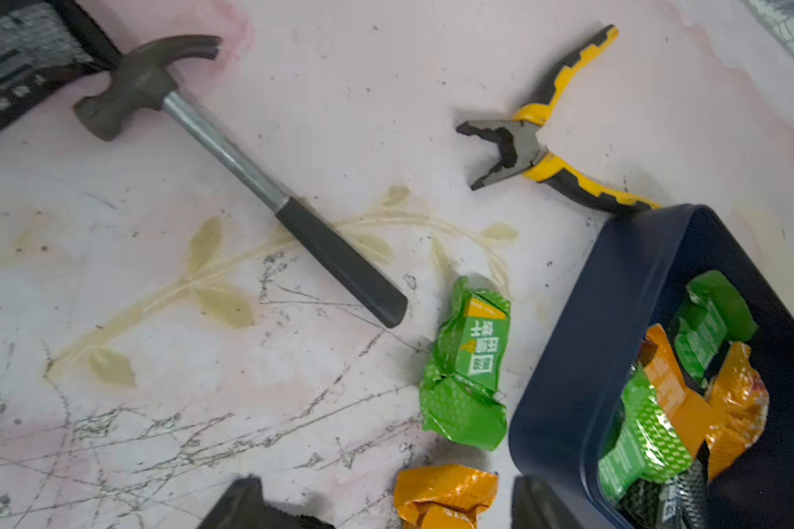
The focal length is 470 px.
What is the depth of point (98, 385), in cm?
18.7
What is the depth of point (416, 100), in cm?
27.3
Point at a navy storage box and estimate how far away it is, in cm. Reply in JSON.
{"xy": [654, 249], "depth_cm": 27.8}
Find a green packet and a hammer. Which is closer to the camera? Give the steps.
Green packet: pixel (460, 385), depth ≈ 24.3 cm
Hammer: pixel (141, 87), depth ≈ 19.3 cm
Comparison: 19.3 < 24.3
Closer to the camera: hammer
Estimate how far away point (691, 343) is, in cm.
32.9
